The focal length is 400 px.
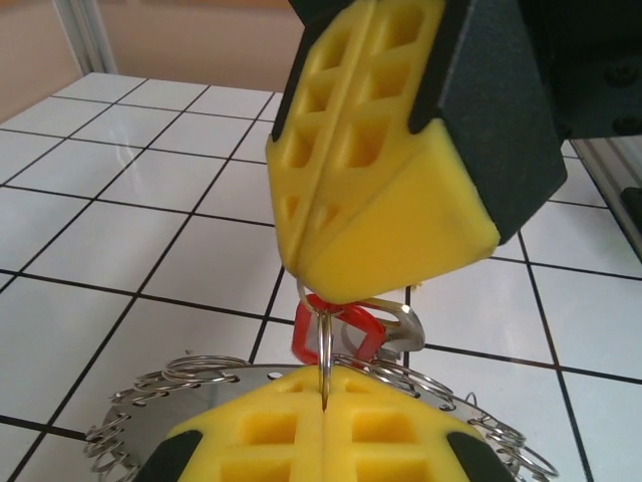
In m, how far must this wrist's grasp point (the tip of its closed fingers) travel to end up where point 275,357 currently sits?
0.174

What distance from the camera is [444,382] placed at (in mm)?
252

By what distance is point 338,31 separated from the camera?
0.306ft

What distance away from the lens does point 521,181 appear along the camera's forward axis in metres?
0.082

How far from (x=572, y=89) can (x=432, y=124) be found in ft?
0.198

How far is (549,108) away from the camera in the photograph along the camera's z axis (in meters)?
0.085

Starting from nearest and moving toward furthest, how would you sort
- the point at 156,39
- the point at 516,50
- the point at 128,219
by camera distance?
the point at 516,50, the point at 128,219, the point at 156,39

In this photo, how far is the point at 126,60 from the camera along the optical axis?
65.5 centimetres

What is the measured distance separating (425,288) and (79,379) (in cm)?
24.6

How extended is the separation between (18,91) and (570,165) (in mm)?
716

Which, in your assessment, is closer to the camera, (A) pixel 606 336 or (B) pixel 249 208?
(A) pixel 606 336

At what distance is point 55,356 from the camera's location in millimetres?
255

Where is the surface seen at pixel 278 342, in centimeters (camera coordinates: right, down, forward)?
(-2.8, 6.7, 26.9)

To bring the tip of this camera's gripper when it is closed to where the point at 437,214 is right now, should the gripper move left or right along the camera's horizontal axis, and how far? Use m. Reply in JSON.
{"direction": "right", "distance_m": 0.020}

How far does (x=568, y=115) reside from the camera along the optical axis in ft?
0.342

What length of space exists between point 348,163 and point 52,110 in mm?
581

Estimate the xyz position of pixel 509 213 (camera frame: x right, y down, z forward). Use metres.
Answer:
(0.039, -0.006, 0.081)

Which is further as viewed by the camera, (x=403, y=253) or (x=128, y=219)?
(x=128, y=219)

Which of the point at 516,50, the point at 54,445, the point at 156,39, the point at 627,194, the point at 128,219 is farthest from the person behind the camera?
the point at 156,39

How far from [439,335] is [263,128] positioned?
340 mm

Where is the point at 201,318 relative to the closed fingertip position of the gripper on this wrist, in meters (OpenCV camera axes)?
(-0.085, 0.020, 0.188)

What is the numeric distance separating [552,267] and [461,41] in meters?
0.323

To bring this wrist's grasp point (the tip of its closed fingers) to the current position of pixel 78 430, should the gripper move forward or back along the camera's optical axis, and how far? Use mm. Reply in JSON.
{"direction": "forward", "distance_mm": 128}

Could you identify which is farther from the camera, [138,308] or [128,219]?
[128,219]

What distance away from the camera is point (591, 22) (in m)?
0.087

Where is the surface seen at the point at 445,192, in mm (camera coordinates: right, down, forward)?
(22, -9, 69)

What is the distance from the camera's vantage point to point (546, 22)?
9.0cm
